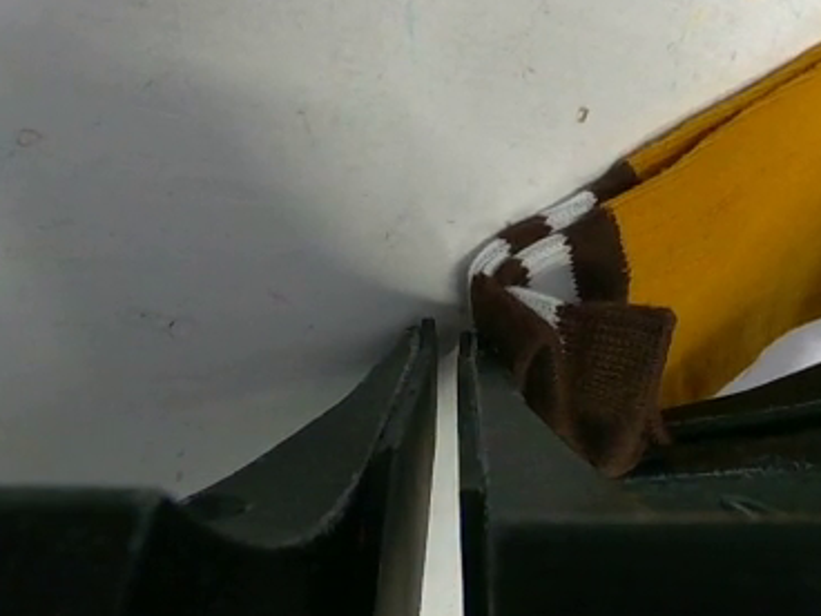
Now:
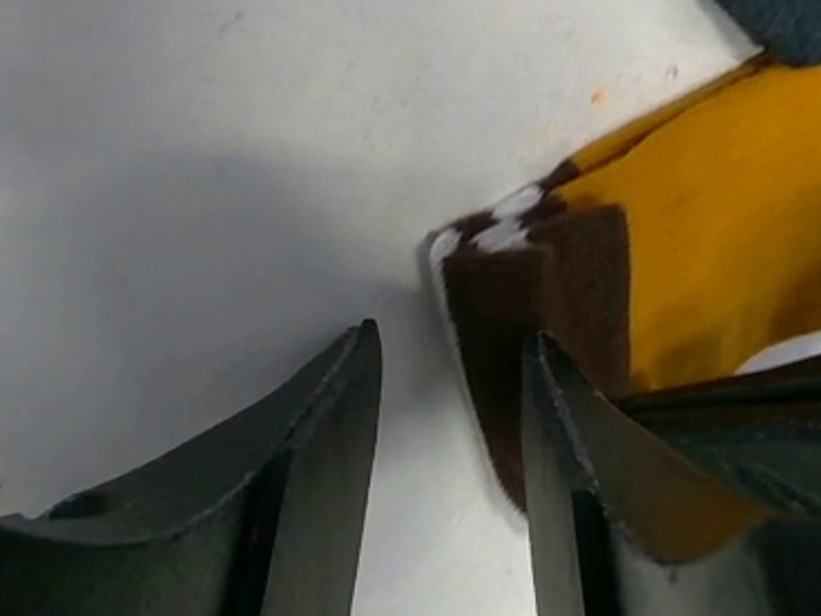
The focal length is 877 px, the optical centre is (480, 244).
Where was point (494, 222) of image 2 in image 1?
moved
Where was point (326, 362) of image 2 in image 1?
on the gripper
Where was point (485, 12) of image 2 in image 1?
out of view
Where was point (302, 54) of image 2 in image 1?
out of view
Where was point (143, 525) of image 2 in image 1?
on the gripper
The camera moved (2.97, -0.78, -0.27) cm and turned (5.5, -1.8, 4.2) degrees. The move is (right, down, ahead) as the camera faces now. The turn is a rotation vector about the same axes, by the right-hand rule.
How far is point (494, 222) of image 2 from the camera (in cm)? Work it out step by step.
In image 1: it moved, so can't triangulate
Depth by eye ≈ 16.2 cm
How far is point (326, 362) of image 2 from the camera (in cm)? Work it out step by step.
In image 1: it moves with the camera, so can't triangulate
Depth by eye ≈ 12.3 cm
